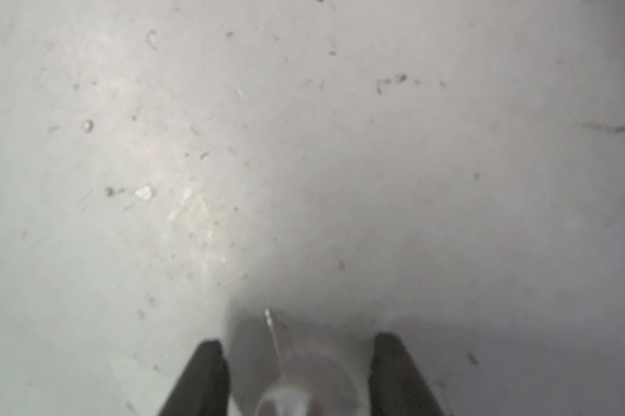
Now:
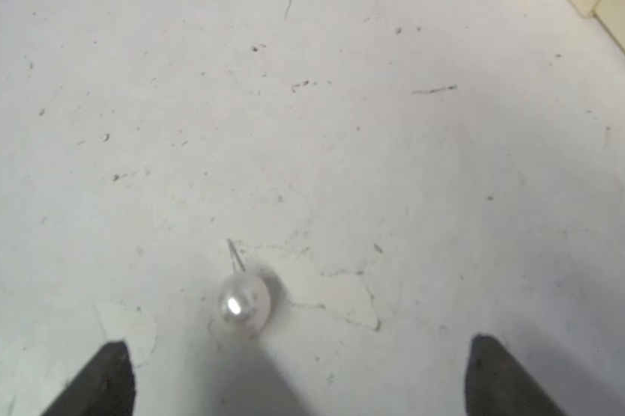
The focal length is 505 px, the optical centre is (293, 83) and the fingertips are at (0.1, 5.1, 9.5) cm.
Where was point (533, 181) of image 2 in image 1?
out of view
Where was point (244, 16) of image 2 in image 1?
out of view
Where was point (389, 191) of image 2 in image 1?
[507, 281]
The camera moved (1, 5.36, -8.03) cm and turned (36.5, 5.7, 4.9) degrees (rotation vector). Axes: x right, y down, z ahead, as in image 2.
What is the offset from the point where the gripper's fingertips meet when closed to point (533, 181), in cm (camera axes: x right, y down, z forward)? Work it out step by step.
In image 1: out of view, so can't triangulate
Estimated depth ~ 13.8 cm
Right of the camera ~ 6.6 cm
Down from the camera ~ 2.5 cm
From the fingertips = (right, down, depth) - fingertips = (6.6, 2.5, 13.8) - (0.1, 5.1, 9.5) = (6.5, -2.6, 4.3) cm
Would closing now pinch that exact spot? no
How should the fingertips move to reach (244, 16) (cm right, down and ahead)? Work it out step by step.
In image 1: out of view, so can't triangulate
Estimated depth ~ 17.1 cm
Right of the camera ~ -1.7 cm
Down from the camera ~ -2.1 cm
From the fingertips = (right, down, depth) - fingertips = (-1.7, -2.1, 17.1) - (0.1, 5.1, 9.5) = (-1.8, -7.2, 7.6) cm
Would closing now pinch that exact spot? no
